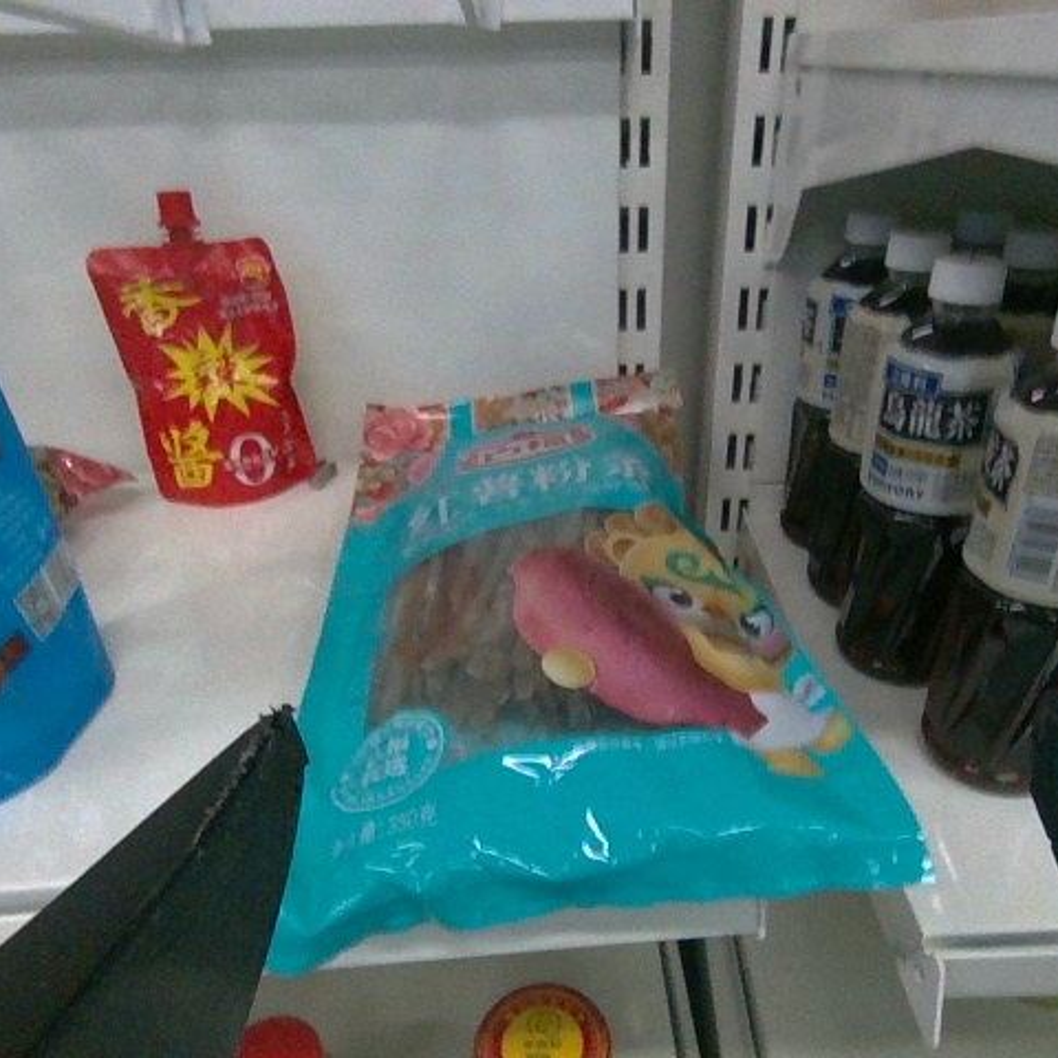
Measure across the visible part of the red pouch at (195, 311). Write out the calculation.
Physical size ≈ 17.4 cm
Edge pixels: (157, 194), (258, 500)
Size in the image = √((258 − 157)² + (500 − 194)²) = 322 px
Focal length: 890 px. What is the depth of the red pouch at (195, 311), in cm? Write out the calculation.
Depth = focal length × physical size ÷ size in the image = 890 × 17.4 ÷ 322 = 48.1 cm
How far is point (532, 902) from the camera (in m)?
0.27
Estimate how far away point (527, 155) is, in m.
0.51
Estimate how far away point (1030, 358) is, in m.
0.34
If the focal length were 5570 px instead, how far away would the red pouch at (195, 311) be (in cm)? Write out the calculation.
Depth = focal length × physical size ÷ size in the image = 5570 × 17.4 ÷ 322 = 301.0 cm
